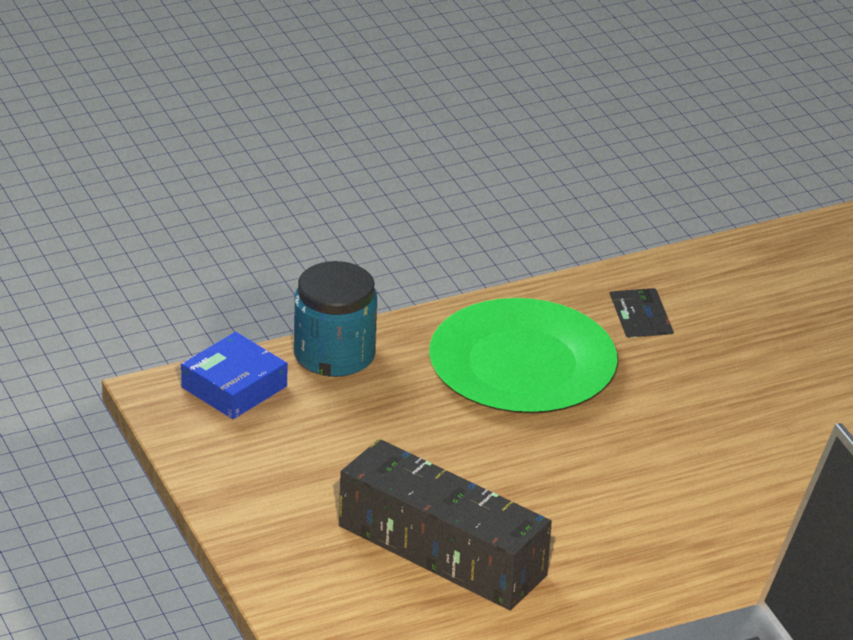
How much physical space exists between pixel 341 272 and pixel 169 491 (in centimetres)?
31.7

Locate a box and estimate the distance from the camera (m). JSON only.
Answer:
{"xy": [234, 375], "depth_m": 3.195}

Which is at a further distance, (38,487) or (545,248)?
(545,248)

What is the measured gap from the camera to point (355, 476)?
3006 mm

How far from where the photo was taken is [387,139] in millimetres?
5271

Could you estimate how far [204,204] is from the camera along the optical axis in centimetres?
509.1

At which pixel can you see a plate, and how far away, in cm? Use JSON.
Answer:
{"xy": [523, 354], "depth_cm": 329.1}

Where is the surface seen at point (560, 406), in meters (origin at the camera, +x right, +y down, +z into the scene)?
(0.140, 0.090, 3.203)

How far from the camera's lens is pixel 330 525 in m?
3.057

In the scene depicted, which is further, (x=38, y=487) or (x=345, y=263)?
(x=38, y=487)

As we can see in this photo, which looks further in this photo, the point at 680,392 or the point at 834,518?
the point at 680,392

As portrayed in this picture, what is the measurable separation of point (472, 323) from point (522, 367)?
85mm

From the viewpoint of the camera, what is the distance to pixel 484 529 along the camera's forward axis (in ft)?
9.673

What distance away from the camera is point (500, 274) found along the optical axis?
16.277ft

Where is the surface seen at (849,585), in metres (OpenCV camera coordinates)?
(0.393, 0.247, 2.840)

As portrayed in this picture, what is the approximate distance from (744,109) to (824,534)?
258.8 centimetres

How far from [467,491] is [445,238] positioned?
206.5cm

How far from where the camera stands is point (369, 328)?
10.602 ft

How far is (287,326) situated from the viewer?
482.6cm
